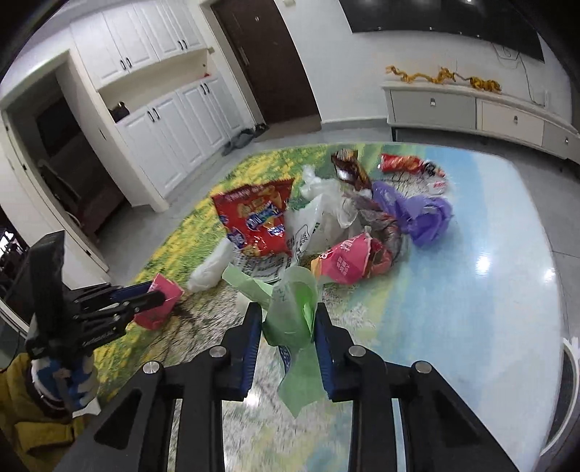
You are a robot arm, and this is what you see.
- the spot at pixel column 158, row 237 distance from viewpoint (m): 1.50
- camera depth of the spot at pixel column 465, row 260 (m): 0.16
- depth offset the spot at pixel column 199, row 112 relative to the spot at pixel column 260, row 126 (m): -0.48
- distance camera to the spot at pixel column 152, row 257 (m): 0.36
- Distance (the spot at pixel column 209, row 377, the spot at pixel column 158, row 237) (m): 1.73
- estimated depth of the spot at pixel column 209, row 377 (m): 0.06
